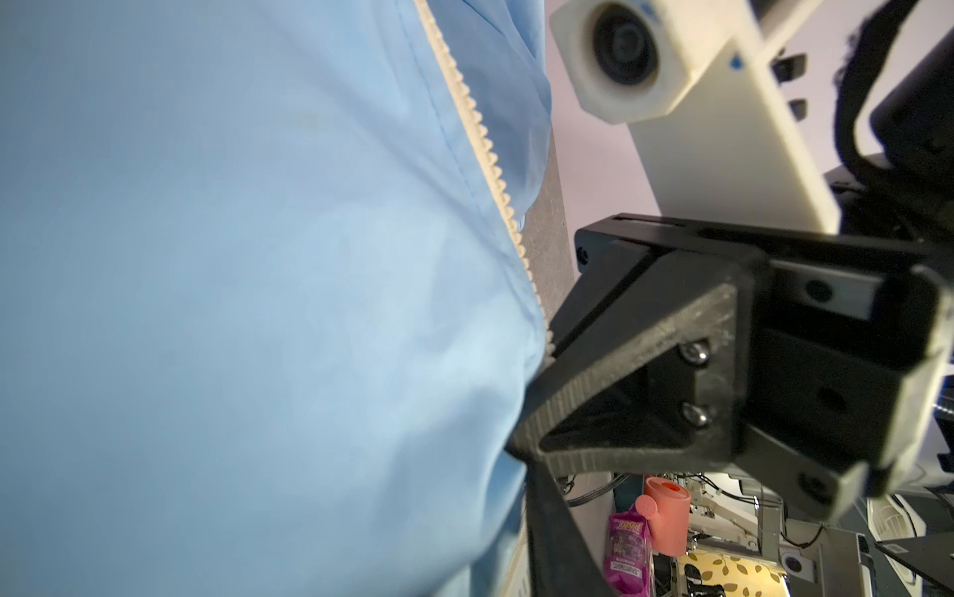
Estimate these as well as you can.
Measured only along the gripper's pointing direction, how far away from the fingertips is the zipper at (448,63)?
around 0.020 m
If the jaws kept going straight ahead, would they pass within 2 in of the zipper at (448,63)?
no
